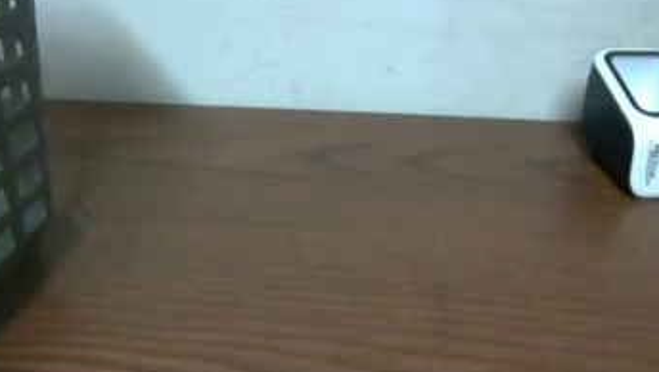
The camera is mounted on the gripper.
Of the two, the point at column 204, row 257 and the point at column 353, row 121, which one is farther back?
The point at column 353, row 121

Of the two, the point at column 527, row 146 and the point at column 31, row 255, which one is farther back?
The point at column 527, row 146

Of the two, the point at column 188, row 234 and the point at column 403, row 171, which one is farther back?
The point at column 403, row 171

